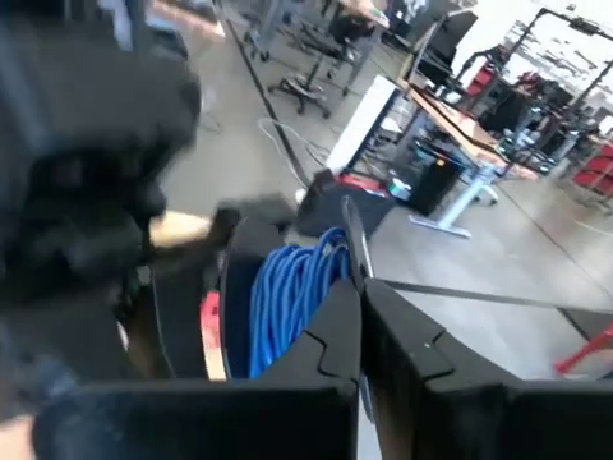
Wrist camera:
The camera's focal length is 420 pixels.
Prompt: Checking: how far is the spot at (406, 395) from my camera right now?
Options: 0.18 m | 0.13 m | 0.09 m | 0.06 m
Response: 0.06 m

Prompt: Range to the thick blue coil at (289, 297)?
Options: 0.12 m | 0.36 m | 0.21 m
Response: 0.12 m

Prompt: Taking depth into account, what's the distance between the thick blue coil at (289, 297) and the spot at (406, 395)?
Options: 0.10 m | 0.15 m | 0.04 m | 0.06 m
Response: 0.06 m

Prompt: Which one is closer to the lens, the spot at (450, 72) or the spot at (115, 176), in this image?
Options: the spot at (450, 72) | the spot at (115, 176)
Response: the spot at (115, 176)

Prompt: What's the z-distance of the spot at (385, 104) from the camera?
Options: 2.59 m | 0.83 m | 1.47 m
Response: 2.59 m

